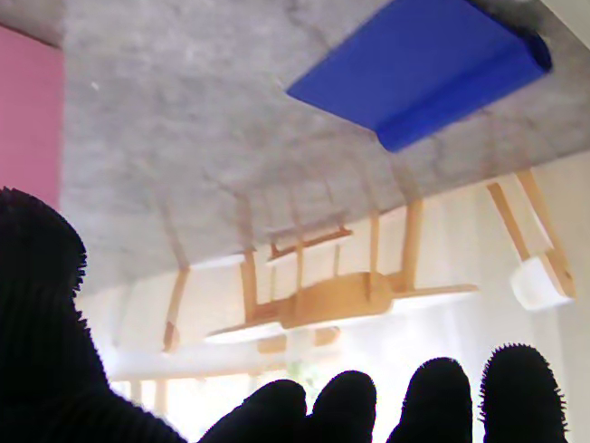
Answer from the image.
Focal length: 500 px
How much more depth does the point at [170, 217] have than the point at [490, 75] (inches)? 10.1
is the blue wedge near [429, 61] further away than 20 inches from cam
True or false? false
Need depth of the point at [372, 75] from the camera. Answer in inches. 11.5
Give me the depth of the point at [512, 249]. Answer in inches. 18.8
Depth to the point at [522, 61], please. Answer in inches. 10.6
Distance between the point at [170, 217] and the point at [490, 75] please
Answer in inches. 14.3
